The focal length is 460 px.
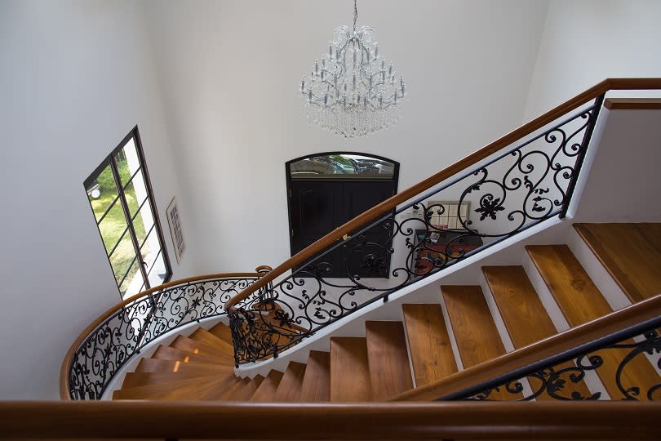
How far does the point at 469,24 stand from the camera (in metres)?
6.18

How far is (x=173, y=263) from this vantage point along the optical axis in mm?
7008

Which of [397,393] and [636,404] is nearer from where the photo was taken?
[636,404]

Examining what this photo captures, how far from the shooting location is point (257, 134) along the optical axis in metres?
6.99

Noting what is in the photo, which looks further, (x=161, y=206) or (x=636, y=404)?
(x=161, y=206)

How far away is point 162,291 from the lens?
586 cm

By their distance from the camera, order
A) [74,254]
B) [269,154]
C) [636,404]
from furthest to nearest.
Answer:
1. [269,154]
2. [74,254]
3. [636,404]

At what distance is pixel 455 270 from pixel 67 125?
3.57 metres

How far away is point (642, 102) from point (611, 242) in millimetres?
868

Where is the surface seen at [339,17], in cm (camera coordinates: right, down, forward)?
(11, -271, 615)

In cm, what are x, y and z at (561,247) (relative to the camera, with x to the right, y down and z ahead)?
(159, 19, 317)

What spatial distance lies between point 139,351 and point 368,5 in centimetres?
518

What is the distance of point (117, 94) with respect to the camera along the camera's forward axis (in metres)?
5.18

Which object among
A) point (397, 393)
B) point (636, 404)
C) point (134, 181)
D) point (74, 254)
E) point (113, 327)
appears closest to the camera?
point (636, 404)

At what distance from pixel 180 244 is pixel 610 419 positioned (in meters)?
7.10

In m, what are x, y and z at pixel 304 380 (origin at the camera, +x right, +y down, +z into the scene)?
(-0.21, 1.28, 3.68)

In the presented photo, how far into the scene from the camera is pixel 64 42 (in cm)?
406

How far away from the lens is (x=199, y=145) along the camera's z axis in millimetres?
7105

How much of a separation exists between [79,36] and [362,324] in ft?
12.1

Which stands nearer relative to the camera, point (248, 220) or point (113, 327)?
point (113, 327)

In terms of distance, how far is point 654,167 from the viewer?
115 inches

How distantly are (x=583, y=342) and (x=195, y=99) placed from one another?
6.29 m

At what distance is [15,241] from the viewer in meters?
3.39
